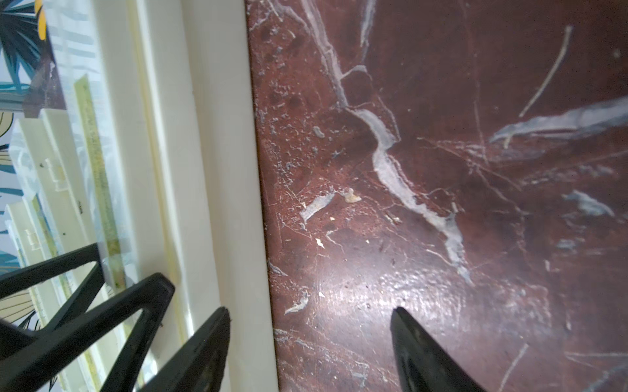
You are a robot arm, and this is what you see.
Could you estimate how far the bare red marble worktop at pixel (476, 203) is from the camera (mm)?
115 mm
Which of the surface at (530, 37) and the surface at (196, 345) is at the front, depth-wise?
The surface at (196, 345)
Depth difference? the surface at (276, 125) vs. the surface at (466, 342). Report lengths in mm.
41 mm
